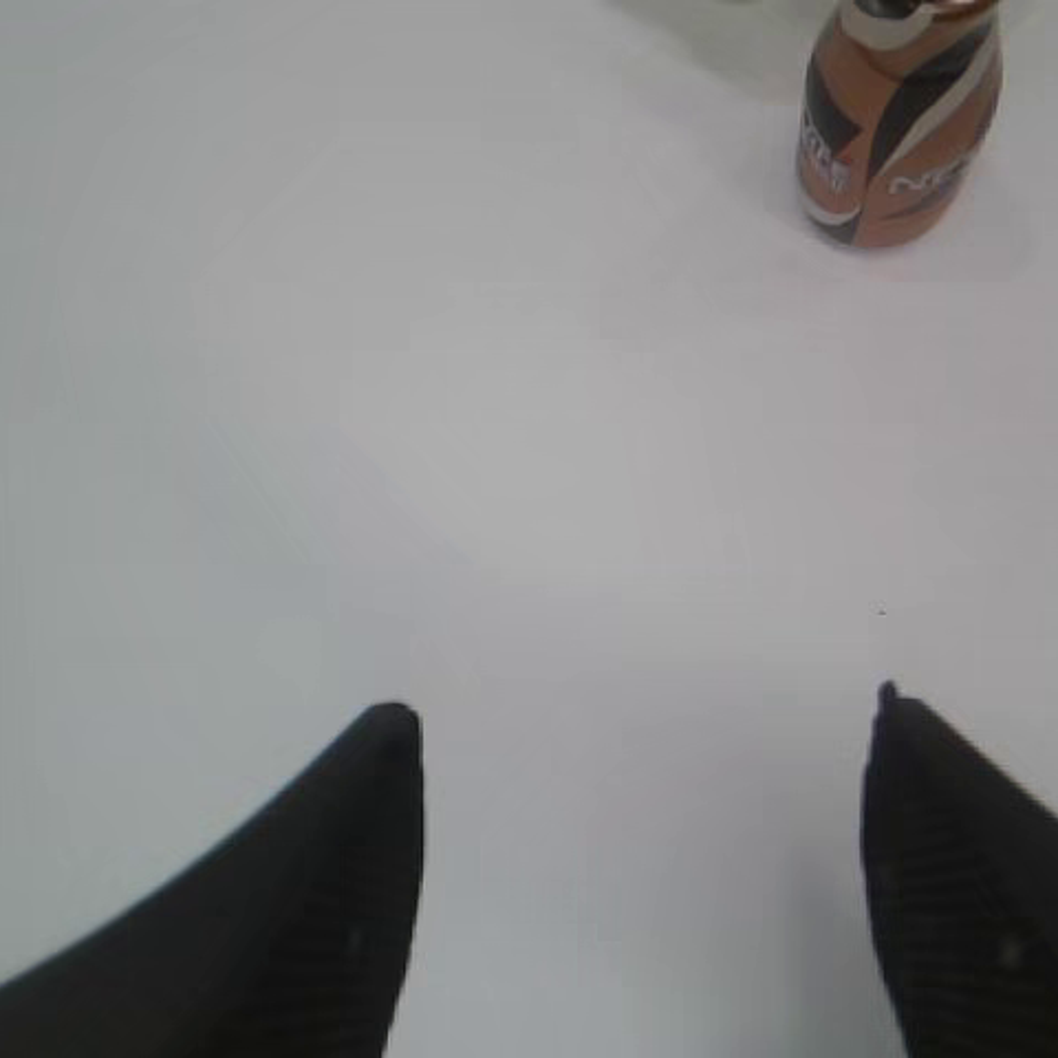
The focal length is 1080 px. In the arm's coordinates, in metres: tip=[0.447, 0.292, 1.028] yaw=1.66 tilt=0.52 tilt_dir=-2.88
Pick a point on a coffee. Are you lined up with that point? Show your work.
Coffee: pixel (902, 122)
Spot straight below the gripper: (703, 689)
Error right in the image ≈ 0.058 m
Error up in the image ≈ 0.162 m
Image right, in the arm's axes = (cos(yaw), sin(yaw)) = (cos(1.66), sin(1.66)) = (-0.089, 0.996)
Image up, in the arm's axes = (-sin(yaw), cos(yaw)) = (-0.996, -0.089)
Move = error right × image right + error up × image up = 0.058 × (-0.089, 0.996) + 0.162 × (-0.996, -0.089) = (-0.167, 0.043) m
New position = tip + move = (0.447, 0.292) + (-0.167, 0.043) = (0.280, 0.335) m
Length of the move = √((-0.167)² + 0.043²) = 0.172 m
Lined up (within 0.02 m)? 0.172 ≥ 0.02, so no
